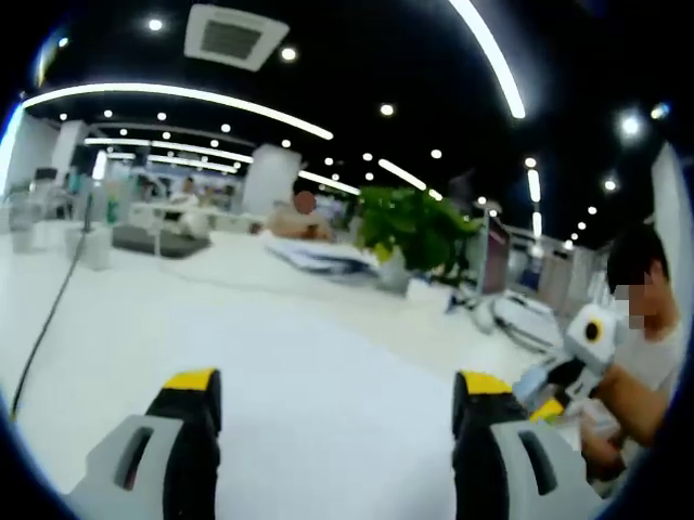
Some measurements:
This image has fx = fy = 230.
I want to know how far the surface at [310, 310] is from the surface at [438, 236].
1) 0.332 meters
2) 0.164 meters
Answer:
1) 0.332 meters
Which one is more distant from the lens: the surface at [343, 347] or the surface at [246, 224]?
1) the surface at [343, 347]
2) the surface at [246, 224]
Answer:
2) the surface at [246, 224]
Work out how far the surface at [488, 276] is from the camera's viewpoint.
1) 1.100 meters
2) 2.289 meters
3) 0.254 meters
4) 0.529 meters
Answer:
4) 0.529 meters
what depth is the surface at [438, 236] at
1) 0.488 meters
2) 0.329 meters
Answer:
1) 0.488 meters
